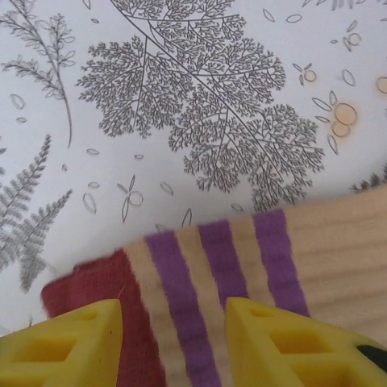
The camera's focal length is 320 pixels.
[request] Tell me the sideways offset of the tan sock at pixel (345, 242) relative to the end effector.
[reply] Maybe 7.4 centimetres to the right.
